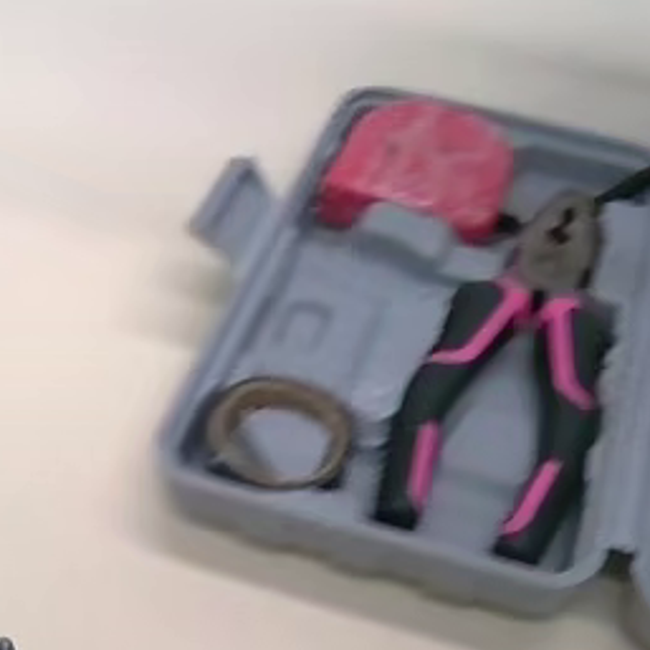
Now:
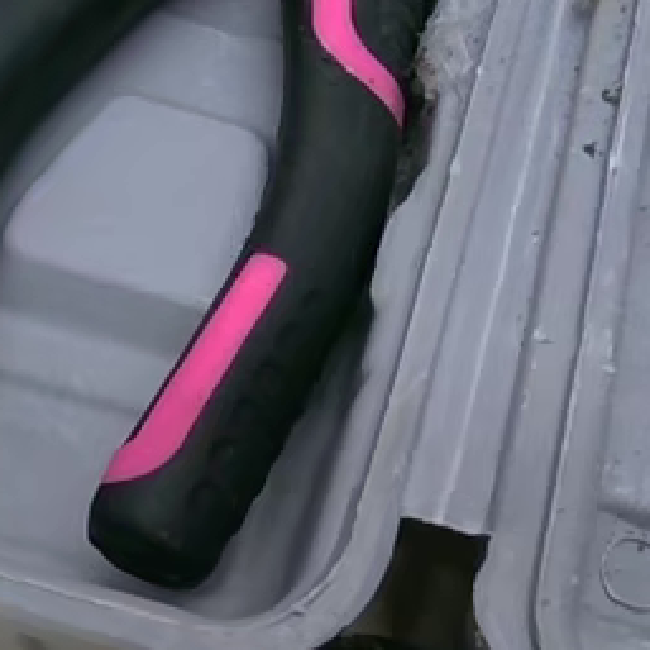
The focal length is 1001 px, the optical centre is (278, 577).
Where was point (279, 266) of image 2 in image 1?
[559, 464]
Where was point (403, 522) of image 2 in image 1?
[606, 549]
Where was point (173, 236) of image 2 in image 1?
[504, 457]
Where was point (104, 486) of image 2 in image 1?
[501, 536]
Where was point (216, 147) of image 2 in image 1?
[517, 424]
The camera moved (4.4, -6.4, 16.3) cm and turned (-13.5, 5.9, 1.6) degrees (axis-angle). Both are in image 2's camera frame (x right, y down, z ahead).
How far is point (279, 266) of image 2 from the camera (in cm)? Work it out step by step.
In image 1: (559, 464)
Lens distortion: small
Corrected for the turn = (559, 464) rotated by (13.5, -5.9, -1.6) degrees = (456, 213)
Shift in x = 456 - 279 = 177 px
Pixels from centre = 456 - 278 = 178 px
Depth = (focal length · move right - pixels from centre · move ahead) / shift = (1001 · 4.4 - 178 · 16.3) / 177 = (4404.4 - 2901.4) / 177 = 1503 / 177 = 8.5 cm
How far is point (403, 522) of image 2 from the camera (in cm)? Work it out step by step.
In image 1: (606, 549)
Lens distortion: small
Corrected for the turn = (606, 549) rotated by (13.5, -5.9, -1.6) degrees = (500, 303)
Shift in y = 303 - 522 = -219 px
Pixels from centre = 303 - 577 = -274 px
Depth = (focal length · move down - pixels from centre · move ahead) / shift = (1001 · (-6.4) - (-274) · 16.3) / (-219) = (-6406.4 - (-4466.2)) / (-219) = -1940.2 / (-219) = 8.9 cm
